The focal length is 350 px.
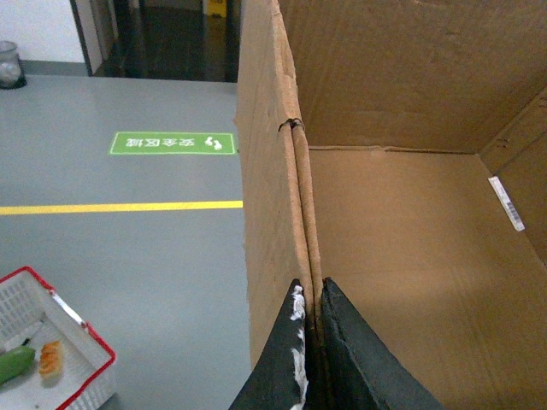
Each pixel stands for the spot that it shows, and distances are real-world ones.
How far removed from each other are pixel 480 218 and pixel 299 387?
36.6cm

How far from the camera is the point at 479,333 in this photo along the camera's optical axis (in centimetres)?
29.5

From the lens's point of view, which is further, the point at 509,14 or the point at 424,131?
the point at 424,131

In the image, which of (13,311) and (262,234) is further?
(13,311)

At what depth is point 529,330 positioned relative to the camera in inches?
12.04

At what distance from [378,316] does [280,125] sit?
0.213m

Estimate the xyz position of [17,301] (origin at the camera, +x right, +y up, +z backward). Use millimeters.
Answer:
(-813, -272, -1058)

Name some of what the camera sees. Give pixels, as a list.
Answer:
- green floor sign (172, 143)

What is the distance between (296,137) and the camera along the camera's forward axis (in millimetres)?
117

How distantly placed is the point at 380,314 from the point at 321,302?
0.710 ft

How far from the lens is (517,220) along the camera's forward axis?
0.357m

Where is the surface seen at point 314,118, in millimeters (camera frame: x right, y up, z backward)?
(31, 90, -326)

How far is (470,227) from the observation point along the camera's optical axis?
0.356 metres

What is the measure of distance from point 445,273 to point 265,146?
0.812 feet

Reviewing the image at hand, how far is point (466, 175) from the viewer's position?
39.0 cm

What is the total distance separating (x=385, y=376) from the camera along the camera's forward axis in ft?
0.211

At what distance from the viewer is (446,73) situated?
29.9cm

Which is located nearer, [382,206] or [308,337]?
[308,337]
